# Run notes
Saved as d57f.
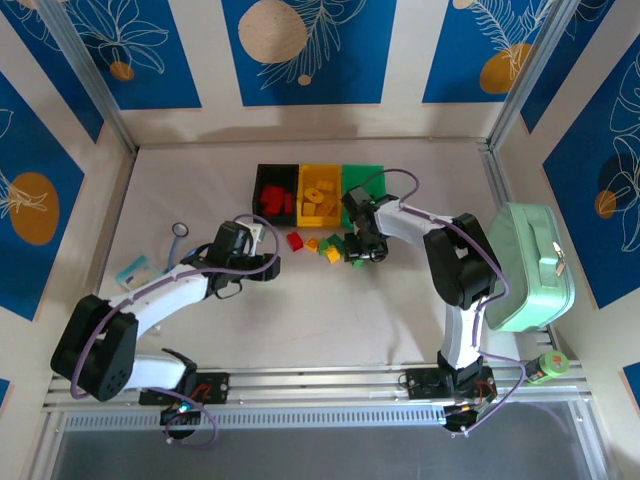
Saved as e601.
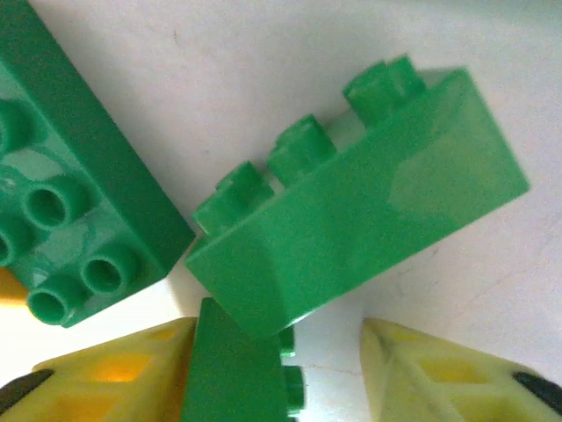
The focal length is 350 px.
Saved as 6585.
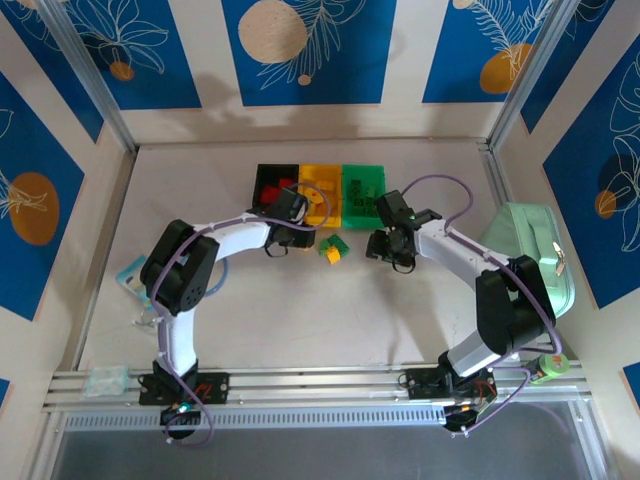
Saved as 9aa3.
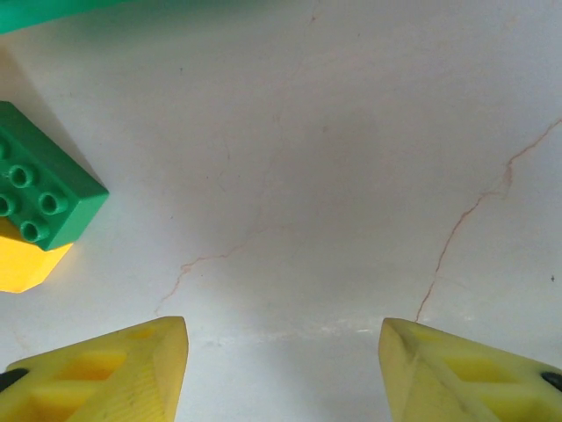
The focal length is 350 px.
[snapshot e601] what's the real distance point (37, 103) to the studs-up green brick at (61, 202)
1.8cm
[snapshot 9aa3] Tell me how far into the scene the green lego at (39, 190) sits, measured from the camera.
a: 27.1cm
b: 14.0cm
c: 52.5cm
b
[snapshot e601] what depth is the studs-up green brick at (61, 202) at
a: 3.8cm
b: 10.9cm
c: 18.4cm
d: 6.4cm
d
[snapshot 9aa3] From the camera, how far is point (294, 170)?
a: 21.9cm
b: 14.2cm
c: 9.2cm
b
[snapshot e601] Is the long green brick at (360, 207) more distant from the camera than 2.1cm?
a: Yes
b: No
a
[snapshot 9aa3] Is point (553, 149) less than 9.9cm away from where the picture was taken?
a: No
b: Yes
a
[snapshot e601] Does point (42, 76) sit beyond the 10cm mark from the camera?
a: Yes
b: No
b
